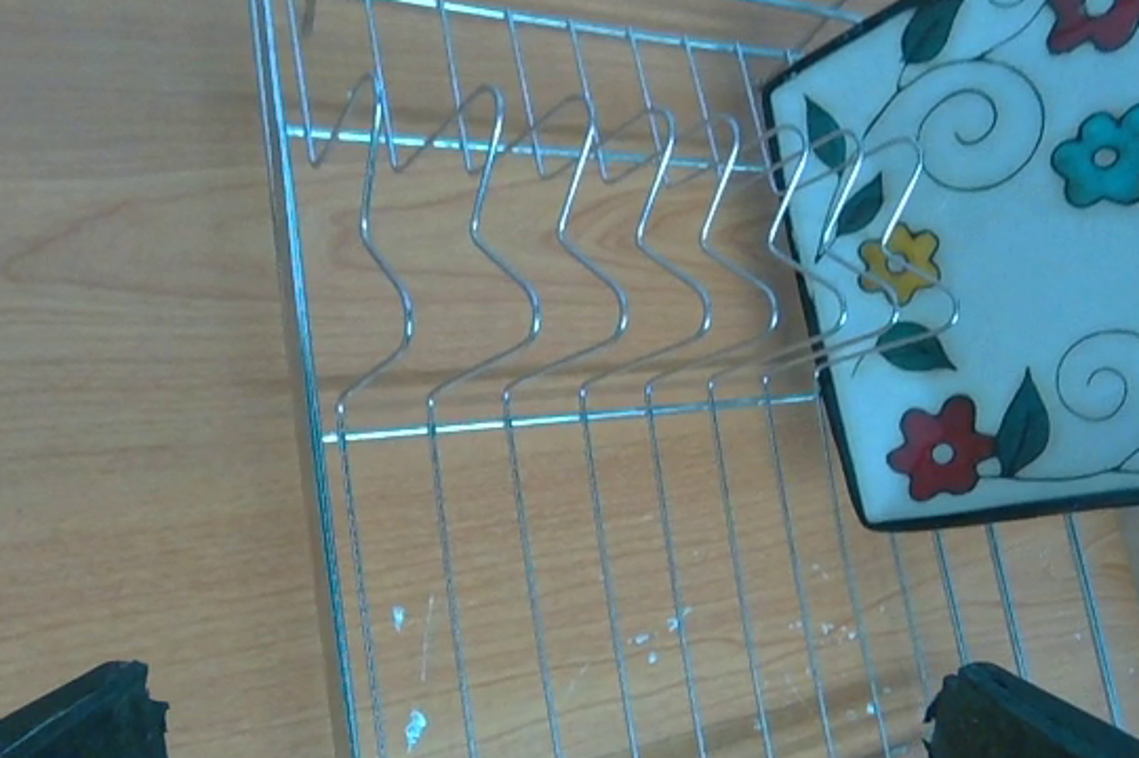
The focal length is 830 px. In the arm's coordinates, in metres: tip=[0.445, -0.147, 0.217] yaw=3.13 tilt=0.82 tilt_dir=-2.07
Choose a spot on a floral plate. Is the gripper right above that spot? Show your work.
Floral plate: pixel (1028, 272)
Spot straight below the gripper: (276, 669)
Offset right in the picture ~ 0.249 m
Offset up in the picture ~ 0.144 m
Picture right, in the arm's axes = (cos(yaw), sin(yaw)) = (cos(3.13), sin(3.13)) = (-1.000, 0.012)
Picture up, in the arm's axes = (-sin(yaw), cos(yaw)) = (-0.012, -1.000)
Move = offset right * picture right + offset up * picture up = 0.249 * (-1.000, 0.012) + 0.144 * (-0.012, -1.000) = (-0.251, -0.141) m
New position = tip + move = (0.445, -0.147) + (-0.251, -0.141) = (0.194, -0.288) m
Length of the move = sqrt((-0.251)**2 + (-0.141)**2) = 0.288 m
Lined up (within 0.02 m)? 0.288 >= 0.02, so no
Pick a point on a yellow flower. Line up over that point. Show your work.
Yellow flower: pixel (906, 266)
Spot straight below the gripper: (276, 669)
Offset right in the picture ~ 0.226 m
Offset up in the picture ~ 0.157 m
Picture right, in the arm's axes = (cos(yaw), sin(yaw)) = (cos(3.13), sin(3.13)) = (-1.000, 0.012)
Picture up, in the arm's axes = (-sin(yaw), cos(yaw)) = (-0.012, -1.000)
Move = offset right * picture right + offset up * picture up = 0.226 * (-1.000, 0.012) + 0.157 * (-0.012, -1.000) = (-0.228, -0.154) m
New position = tip + move = (0.445, -0.147) + (-0.228, -0.154) = (0.217, -0.301) m
Length of the move = sqrt((-0.228)**2 + (-0.154)**2) = 0.275 m
Lined up to begin with (within 0.02 m)? 0.275 >= 0.02, so no
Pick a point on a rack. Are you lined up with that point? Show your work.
Rack: pixel (634, 672)
Spot straight below the gripper: (276, 669)
Offset right in the picture ~ 0.138 m
Offset up in the picture ~ -0.003 m
Picture right, in the arm's axes = (cos(yaw), sin(yaw)) = (cos(3.13), sin(3.13)) = (-1.000, 0.012)
Picture up, in the arm's axes = (-sin(yaw), cos(yaw)) = (-0.012, -1.000)
Move = offset right * picture right + offset up * picture up = 0.138 * (-1.000, 0.012) + (-0.003) * (-0.012, -1.000) = (-0.138, 0.005) m
New position = tip + move = (0.445, -0.147) + (-0.138, 0.005) = (0.307, -0.142) m
Length of the move = sqrt((-0.138)**2 + 0.005**2) = 0.138 m
Lined up (within 0.02 m)? 0.138 >= 0.02, so no
